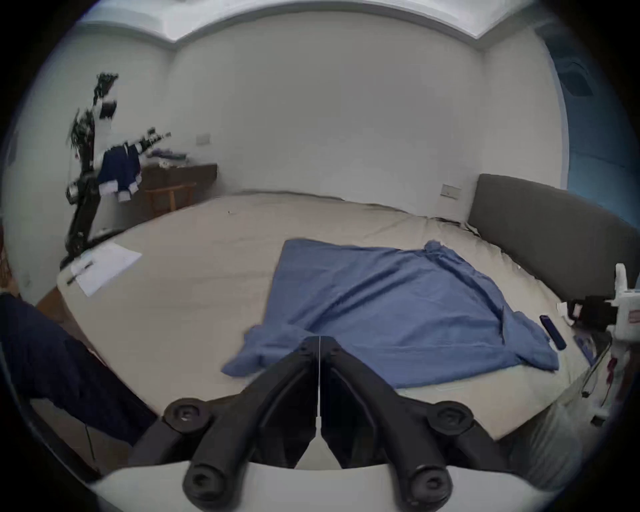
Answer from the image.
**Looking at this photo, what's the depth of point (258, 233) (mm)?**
607 mm

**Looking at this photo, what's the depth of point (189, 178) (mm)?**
1125 mm

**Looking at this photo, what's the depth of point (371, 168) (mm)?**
1314 mm

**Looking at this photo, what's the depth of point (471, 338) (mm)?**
261 mm

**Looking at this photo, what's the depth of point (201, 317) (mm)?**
256 mm

